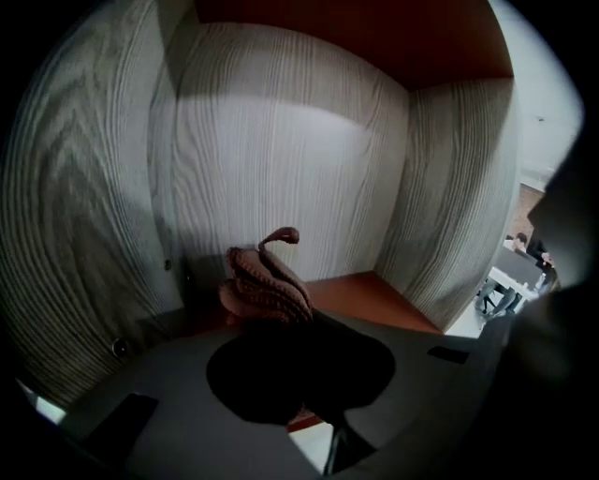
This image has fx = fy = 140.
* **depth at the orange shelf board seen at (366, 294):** 15.7 cm
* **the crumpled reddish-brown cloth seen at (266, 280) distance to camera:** 8.7 cm
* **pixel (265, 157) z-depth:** 10.6 cm
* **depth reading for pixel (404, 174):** 14.6 cm
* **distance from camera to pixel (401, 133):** 13.1 cm
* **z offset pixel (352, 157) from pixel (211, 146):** 4.0 cm
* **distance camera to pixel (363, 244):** 18.0 cm
